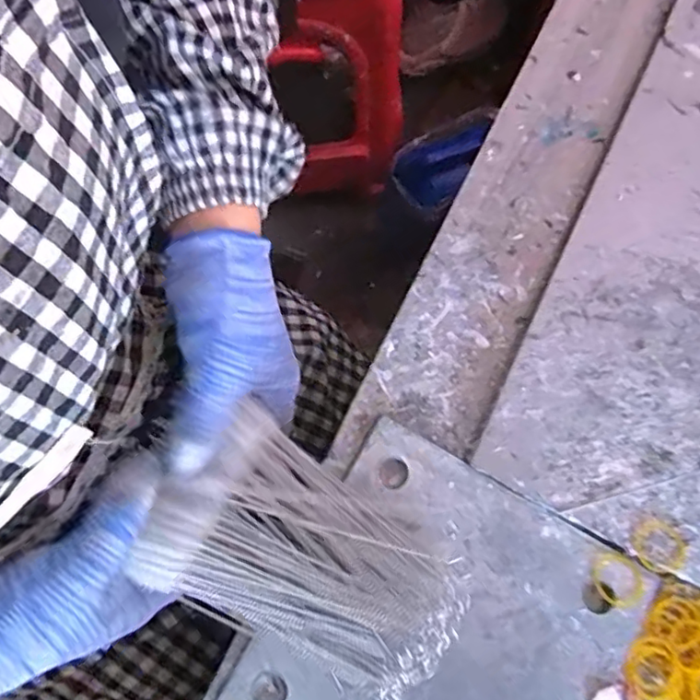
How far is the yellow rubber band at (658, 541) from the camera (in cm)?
36.4
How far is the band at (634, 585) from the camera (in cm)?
36.1
